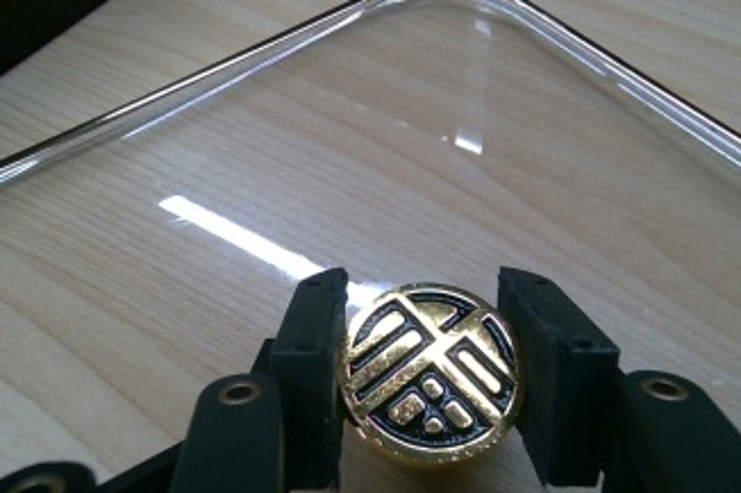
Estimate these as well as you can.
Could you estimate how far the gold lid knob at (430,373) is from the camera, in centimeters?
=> 7.7 centimeters
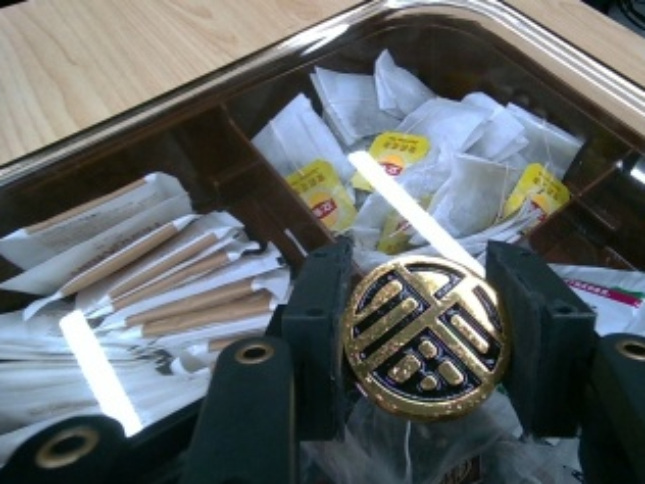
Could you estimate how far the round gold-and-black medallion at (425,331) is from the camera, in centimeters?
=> 8.1 centimeters
